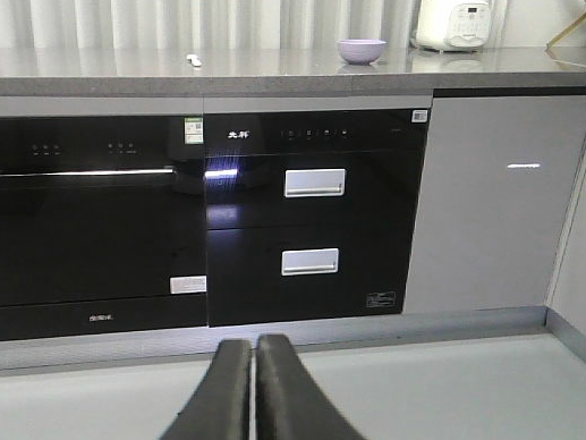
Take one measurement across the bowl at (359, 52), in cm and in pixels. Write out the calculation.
Real span: about 11.4 cm
Opposite edges: (339, 52), (382, 52)
Span in pixels = 382 - 339 = 43 px
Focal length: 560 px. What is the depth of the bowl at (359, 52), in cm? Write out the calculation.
Distance = focal length * real span / span in pixels = 560 * 11.4 / 43 = 148.5 cm
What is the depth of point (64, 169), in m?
1.38
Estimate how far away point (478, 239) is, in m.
1.65
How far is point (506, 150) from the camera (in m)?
1.53
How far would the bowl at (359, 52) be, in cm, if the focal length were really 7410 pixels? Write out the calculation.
Distance = focal length * real span / span in pixels = 7410 * 11.4 / 43 = 1964.5 cm
